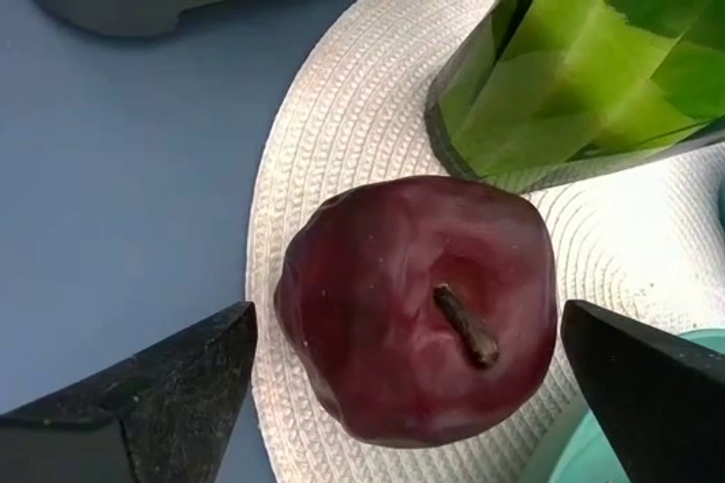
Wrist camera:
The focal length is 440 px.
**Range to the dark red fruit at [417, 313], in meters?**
0.086 meters.

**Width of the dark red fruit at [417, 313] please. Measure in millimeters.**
Just about 65 millimeters.

